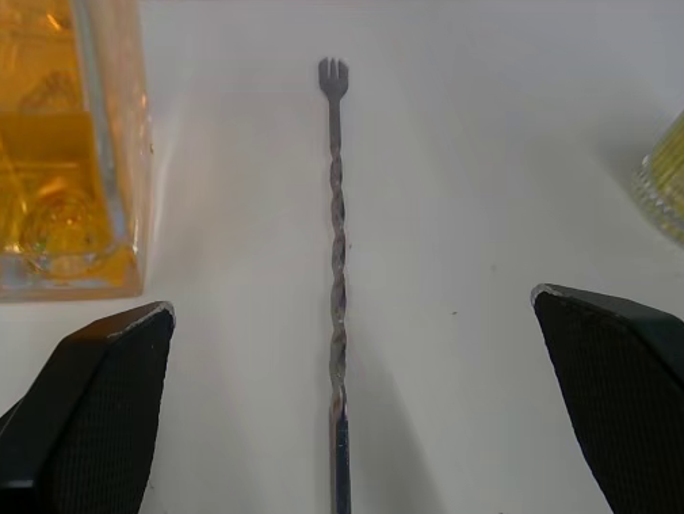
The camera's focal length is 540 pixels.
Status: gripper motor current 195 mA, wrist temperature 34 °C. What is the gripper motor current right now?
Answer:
The gripper motor current is 195 mA.
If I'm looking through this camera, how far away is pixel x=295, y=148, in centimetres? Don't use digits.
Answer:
twenty-three centimetres
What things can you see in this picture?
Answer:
A twisted metal stick with a forked tip, an amber-and-clear container, part of a clear yellowish item, and two black gripper fingers
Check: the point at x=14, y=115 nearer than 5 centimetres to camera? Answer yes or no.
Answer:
no
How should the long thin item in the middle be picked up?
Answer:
Gently by its shaft, avoiding the pointed end
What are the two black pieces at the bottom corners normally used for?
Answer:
Gripping and picking things up
